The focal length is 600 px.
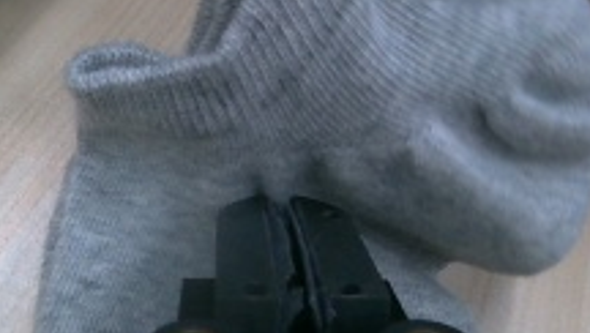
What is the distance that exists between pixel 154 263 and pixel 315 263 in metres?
0.028

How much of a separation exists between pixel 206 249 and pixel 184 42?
0.216 ft

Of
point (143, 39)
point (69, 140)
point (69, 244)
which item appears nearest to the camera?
point (69, 244)

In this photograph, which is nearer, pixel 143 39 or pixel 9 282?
pixel 9 282

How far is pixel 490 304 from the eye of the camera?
130 millimetres

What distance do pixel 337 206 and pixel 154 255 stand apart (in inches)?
1.19

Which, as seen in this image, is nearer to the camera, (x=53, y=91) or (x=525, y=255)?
(x=525, y=255)

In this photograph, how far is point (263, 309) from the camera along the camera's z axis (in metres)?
0.068

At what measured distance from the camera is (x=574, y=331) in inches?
5.25

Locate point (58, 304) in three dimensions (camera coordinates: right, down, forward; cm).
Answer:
(-3.7, 2.1, 8.7)

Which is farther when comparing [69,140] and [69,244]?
[69,140]

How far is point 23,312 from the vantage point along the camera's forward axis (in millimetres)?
94

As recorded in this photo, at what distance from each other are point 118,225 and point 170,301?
1.6 cm

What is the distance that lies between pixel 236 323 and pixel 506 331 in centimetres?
8.3

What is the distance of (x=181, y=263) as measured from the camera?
91 mm

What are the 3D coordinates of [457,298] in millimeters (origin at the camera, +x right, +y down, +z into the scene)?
(30, 25, 114)

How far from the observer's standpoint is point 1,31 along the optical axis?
0.411ft

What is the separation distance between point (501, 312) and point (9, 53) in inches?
4.68

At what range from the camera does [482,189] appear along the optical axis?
0.288 feet

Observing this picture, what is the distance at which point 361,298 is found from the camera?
0.068 metres

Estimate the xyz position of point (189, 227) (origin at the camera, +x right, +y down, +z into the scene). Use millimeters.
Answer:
(-17, 10, 93)

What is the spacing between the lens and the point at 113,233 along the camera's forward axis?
9.2cm

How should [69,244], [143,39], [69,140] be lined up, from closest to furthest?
[69,244] < [69,140] < [143,39]
